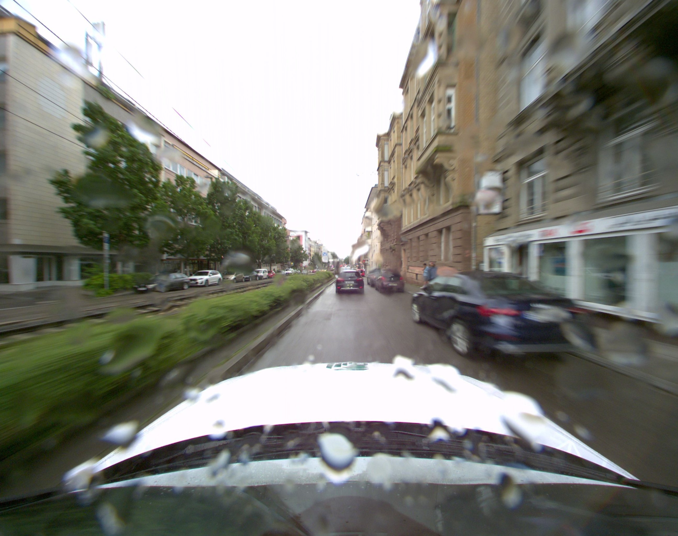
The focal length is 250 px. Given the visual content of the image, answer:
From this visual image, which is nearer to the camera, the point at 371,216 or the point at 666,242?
the point at 666,242

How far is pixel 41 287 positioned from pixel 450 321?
2664 cm

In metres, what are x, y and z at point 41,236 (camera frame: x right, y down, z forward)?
(-20.24, -1.99, 16.98)

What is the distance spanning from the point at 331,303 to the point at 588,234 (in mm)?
8698

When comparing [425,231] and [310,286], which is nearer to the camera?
[310,286]

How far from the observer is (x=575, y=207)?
6361 millimetres

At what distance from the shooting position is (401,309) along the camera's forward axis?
9.48m

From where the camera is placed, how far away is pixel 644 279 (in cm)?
464

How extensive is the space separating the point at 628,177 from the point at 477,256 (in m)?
7.56

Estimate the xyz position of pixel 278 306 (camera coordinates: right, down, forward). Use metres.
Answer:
(-2.17, 1.32, 8.43)

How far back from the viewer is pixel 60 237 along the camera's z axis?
59.6 feet

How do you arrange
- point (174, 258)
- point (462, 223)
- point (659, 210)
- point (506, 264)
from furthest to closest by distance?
1. point (174, 258)
2. point (462, 223)
3. point (506, 264)
4. point (659, 210)

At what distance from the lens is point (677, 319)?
13.7ft

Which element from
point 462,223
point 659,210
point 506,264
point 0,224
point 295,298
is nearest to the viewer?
point 659,210

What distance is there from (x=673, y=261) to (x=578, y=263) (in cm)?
180

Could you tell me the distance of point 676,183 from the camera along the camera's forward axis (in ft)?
14.5

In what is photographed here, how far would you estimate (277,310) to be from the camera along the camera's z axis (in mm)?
7800

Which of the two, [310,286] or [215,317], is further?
[310,286]

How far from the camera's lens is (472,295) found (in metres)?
4.33

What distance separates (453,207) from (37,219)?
2619 centimetres

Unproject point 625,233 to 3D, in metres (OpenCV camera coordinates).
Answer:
(5.47, -0.64, 4.93)

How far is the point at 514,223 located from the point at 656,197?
399 cm

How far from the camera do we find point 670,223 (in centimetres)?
421
